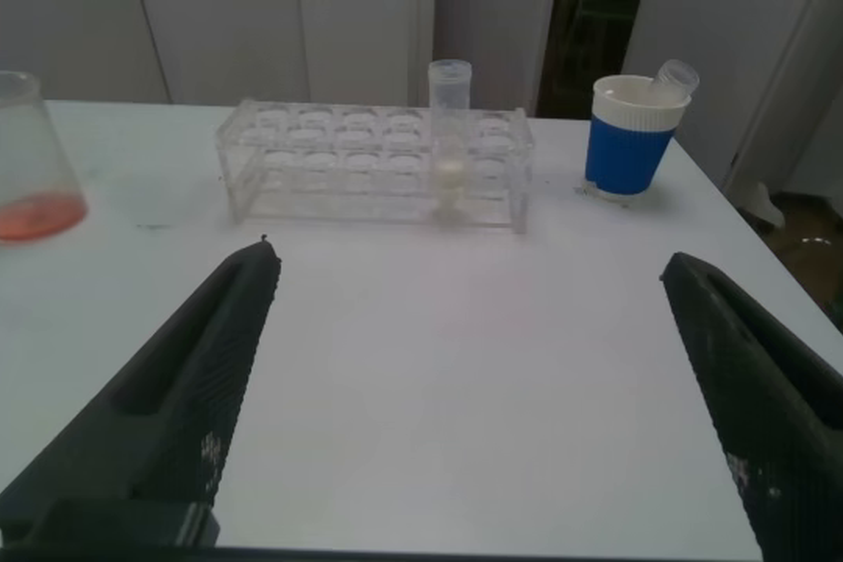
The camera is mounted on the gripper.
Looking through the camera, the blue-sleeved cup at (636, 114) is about 399 mm away.
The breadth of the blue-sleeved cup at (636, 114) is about 63 mm.
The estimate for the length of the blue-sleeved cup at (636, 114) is 103 mm.
